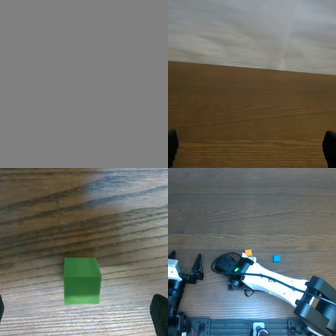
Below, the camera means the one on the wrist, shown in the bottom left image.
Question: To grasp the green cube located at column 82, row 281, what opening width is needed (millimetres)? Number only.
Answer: 25

